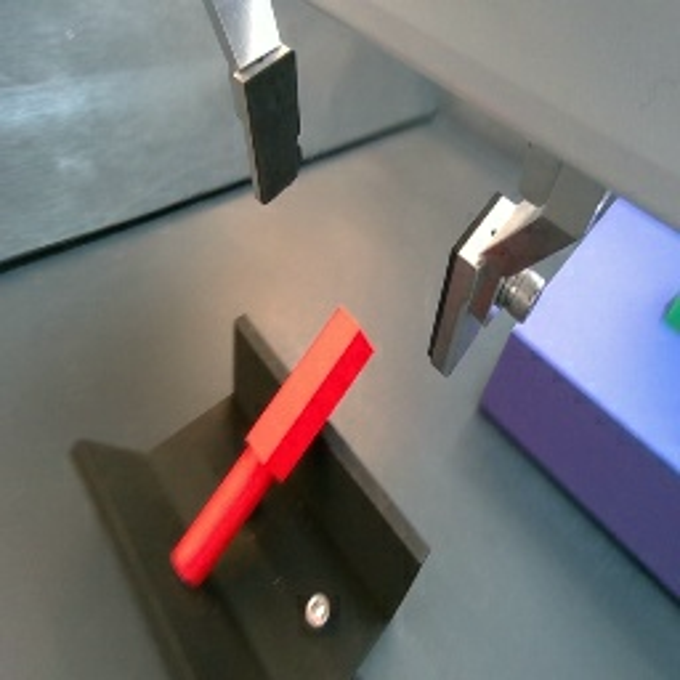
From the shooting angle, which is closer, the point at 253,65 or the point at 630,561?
the point at 253,65

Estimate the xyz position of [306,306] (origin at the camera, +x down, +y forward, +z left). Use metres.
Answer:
(-0.018, 0.295, 0.018)

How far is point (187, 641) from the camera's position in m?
0.138

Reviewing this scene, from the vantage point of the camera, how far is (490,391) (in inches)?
10.19

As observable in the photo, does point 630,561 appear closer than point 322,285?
Yes

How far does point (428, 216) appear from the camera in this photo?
0.399 meters

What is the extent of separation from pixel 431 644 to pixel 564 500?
11.3cm

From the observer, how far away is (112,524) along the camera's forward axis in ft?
0.498

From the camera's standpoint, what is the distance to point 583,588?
21.3 centimetres

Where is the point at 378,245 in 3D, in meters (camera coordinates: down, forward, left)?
(-0.060, 0.354, -0.039)

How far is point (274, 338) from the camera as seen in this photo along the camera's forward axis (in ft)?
0.893

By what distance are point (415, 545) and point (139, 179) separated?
0.276 m

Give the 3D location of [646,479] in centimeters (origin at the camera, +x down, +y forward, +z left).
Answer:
(5.3, 20.8, -15.9)

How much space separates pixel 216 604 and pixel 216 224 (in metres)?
0.226

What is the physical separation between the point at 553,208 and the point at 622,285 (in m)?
0.248

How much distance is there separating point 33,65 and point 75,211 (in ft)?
0.245

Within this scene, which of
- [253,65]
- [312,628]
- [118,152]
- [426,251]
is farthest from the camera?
[426,251]

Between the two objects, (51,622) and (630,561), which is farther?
(630,561)

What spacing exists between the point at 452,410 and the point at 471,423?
0.013 m

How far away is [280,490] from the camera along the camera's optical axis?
20.6 centimetres

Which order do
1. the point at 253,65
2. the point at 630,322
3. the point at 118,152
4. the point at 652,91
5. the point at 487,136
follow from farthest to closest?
the point at 487,136 → the point at 118,152 → the point at 630,322 → the point at 253,65 → the point at 652,91

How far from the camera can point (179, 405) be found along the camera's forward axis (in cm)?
23.1

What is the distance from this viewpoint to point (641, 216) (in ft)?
1.165
